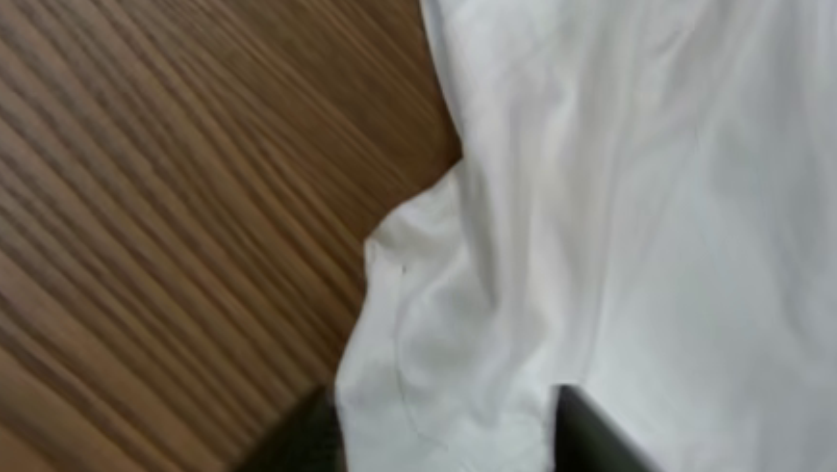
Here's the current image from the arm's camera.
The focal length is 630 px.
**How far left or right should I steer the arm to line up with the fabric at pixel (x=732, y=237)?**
4.5 inches right

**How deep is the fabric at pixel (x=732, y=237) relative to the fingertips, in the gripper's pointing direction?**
~5.8 inches

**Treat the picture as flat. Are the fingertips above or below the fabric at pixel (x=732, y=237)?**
below

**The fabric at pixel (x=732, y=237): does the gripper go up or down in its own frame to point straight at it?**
down

